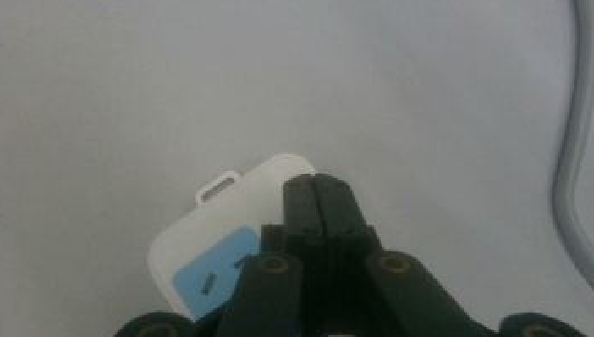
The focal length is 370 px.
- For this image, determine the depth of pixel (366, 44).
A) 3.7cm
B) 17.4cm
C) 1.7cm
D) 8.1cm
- B) 17.4cm
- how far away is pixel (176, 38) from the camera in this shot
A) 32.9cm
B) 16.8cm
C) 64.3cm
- B) 16.8cm
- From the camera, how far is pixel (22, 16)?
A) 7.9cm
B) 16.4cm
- B) 16.4cm
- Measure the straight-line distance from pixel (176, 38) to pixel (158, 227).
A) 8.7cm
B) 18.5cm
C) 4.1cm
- A) 8.7cm
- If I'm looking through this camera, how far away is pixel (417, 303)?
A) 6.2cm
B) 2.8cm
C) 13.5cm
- A) 6.2cm
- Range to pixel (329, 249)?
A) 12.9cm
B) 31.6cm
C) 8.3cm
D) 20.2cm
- C) 8.3cm
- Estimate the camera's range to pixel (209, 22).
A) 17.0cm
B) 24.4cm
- A) 17.0cm
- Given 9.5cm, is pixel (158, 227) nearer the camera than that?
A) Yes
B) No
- B) No
